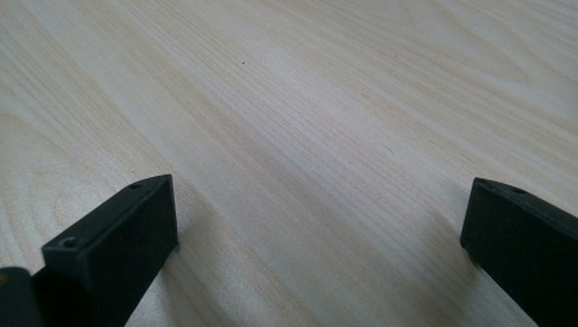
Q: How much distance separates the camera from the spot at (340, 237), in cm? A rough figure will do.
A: I'd estimate 10 centimeters.
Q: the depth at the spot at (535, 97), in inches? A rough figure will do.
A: The depth is 5 inches.
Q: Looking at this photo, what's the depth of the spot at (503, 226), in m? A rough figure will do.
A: Close to 0.07 meters.
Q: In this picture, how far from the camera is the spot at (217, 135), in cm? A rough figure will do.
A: I'd say 11 centimeters.
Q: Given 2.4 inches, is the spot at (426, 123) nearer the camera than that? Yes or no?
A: no
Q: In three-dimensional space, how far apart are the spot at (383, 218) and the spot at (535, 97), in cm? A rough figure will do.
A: They're about 9 centimeters apart.
